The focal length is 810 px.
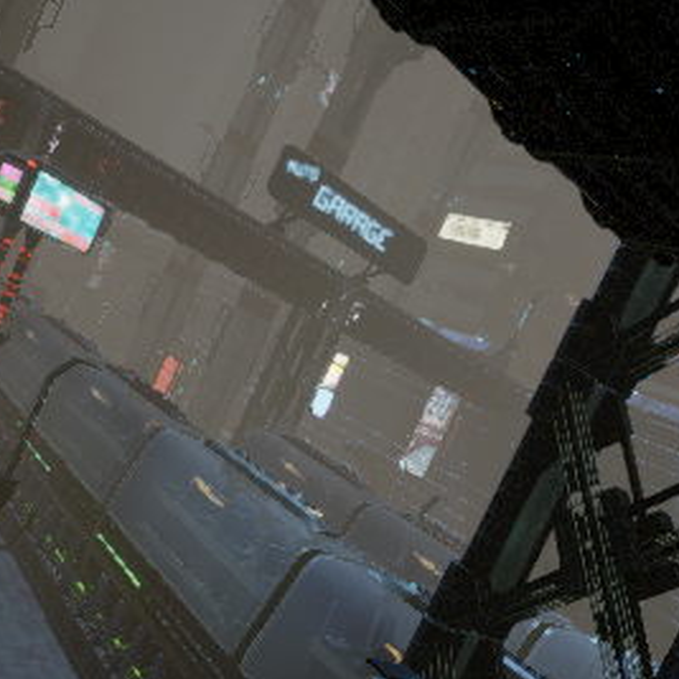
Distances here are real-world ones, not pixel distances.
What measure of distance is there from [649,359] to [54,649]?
47.8ft

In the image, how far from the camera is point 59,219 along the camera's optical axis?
2340cm

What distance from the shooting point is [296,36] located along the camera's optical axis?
57.4 metres

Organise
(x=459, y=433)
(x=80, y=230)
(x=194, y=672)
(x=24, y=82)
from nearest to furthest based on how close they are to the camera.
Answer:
(x=194, y=672) < (x=80, y=230) < (x=24, y=82) < (x=459, y=433)

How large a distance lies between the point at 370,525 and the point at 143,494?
7048 mm

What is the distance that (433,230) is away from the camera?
65.5 metres

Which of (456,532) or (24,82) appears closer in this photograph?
(24,82)

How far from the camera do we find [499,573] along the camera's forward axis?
8189 mm

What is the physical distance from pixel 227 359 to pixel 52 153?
56.9 ft

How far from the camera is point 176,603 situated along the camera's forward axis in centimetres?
1767

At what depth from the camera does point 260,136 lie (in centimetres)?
5741

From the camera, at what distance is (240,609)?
19092 mm

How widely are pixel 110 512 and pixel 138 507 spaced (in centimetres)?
72

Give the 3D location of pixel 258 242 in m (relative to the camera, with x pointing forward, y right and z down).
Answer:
(35.68, -3.08, -3.52)

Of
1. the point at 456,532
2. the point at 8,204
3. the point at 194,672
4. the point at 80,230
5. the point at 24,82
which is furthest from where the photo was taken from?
the point at 456,532

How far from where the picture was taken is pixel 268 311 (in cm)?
4772

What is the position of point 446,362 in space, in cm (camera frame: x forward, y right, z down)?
(4196, 558, 140)

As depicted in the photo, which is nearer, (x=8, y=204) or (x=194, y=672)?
(x=194, y=672)

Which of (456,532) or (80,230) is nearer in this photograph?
(80,230)

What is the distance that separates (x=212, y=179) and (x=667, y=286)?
163 feet

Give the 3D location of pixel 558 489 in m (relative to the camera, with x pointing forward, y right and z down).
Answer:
(8.38, 2.35, 1.61)

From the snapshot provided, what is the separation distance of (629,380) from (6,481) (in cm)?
1567

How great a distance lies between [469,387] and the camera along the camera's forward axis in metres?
43.6
